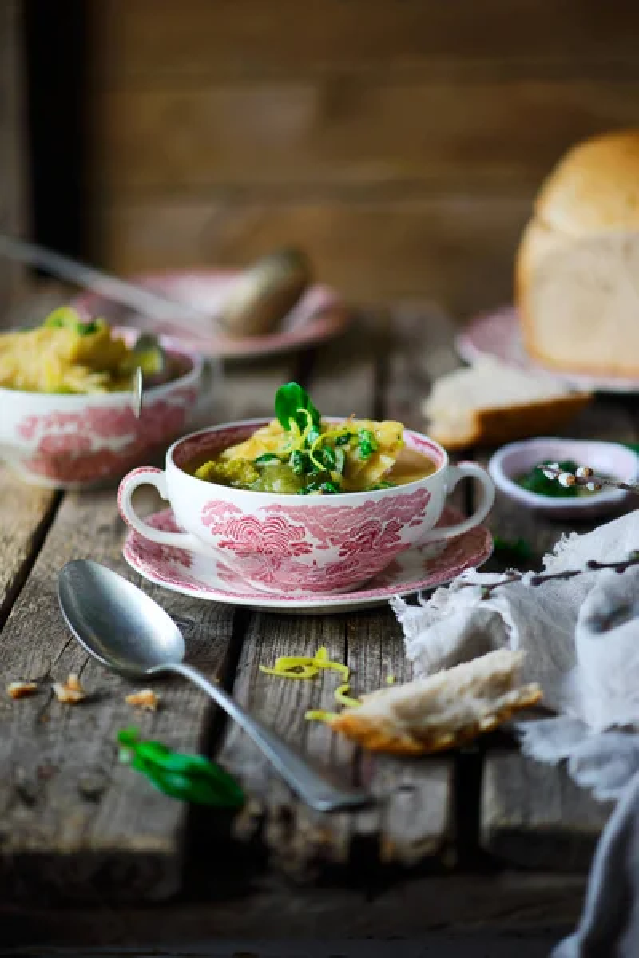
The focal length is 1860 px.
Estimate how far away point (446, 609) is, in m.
0.75
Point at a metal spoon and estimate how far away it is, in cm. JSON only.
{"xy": [160, 652], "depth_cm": 72.7}
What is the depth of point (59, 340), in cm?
94.1
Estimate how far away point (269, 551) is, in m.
0.76
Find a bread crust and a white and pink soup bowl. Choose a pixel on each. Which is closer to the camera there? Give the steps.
Bread crust: at (430, 736), depth ≈ 67.2 cm
White and pink soup bowl: at (297, 519), depth ≈ 74.9 cm
Comparison: 67.2 < 74.9
Closer to the camera: bread crust
